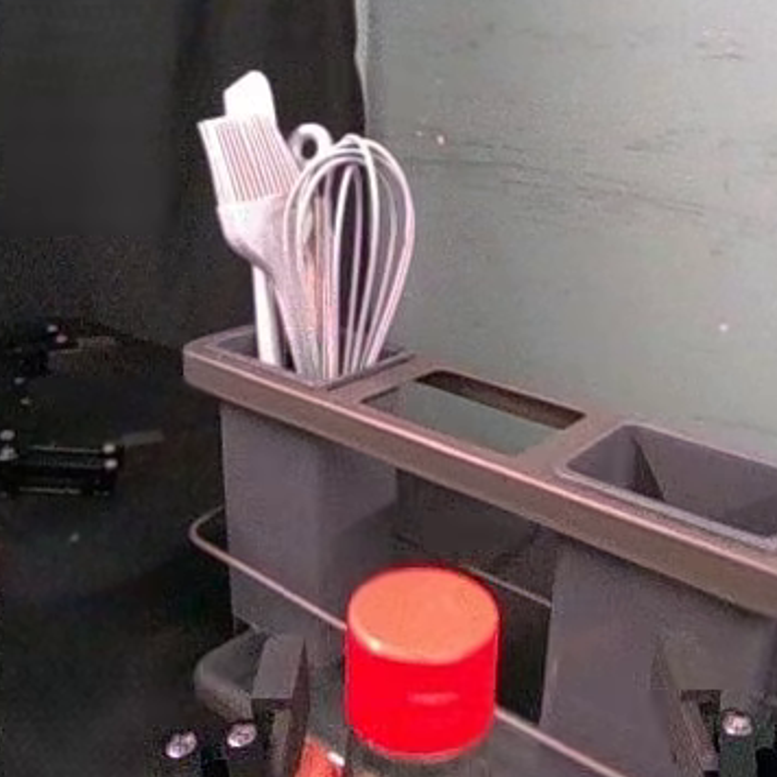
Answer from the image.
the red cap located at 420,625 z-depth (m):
0.157
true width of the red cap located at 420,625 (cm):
2.7
